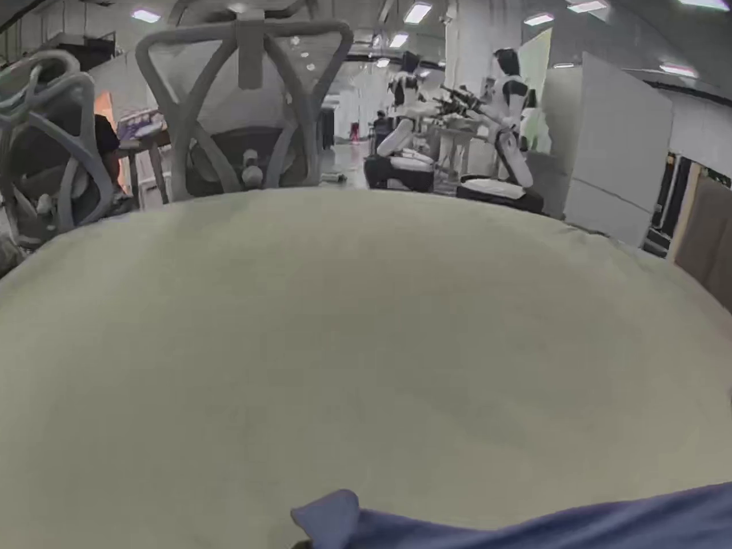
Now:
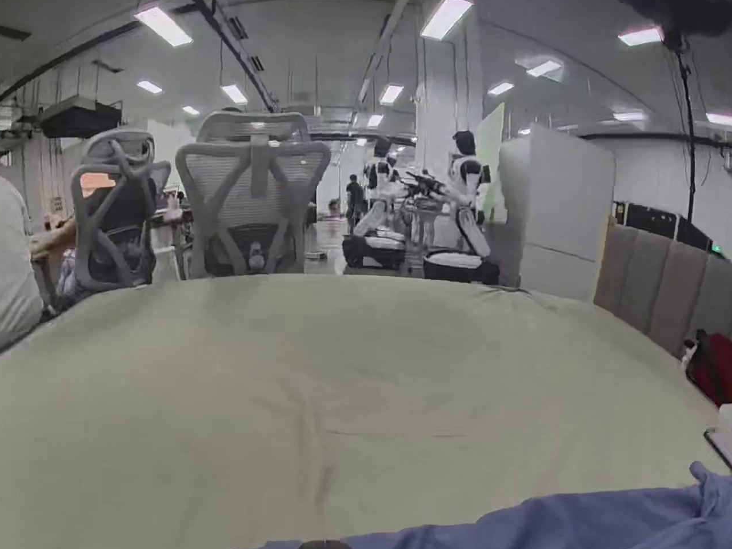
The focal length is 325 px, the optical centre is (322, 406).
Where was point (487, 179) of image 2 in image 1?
[532, 104]
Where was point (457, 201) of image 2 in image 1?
[498, 122]
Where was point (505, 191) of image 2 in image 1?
[550, 121]
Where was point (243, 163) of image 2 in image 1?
[227, 47]
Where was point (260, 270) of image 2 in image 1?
[257, 186]
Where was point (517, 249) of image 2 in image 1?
[562, 184]
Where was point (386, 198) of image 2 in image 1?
[414, 116]
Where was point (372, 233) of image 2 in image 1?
[397, 153]
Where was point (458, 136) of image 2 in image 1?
[499, 54]
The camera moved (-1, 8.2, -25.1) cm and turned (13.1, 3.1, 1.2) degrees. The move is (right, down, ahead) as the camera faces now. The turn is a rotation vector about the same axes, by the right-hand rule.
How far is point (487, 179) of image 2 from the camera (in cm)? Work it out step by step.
In image 1: (532, 104)
Lens distortion: too large to triangulate
Depth by eye ≈ 217.0 cm
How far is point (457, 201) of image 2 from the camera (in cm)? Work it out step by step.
In image 1: (498, 122)
Lens distortion: too large to triangulate
Depth by eye ≈ 226.6 cm
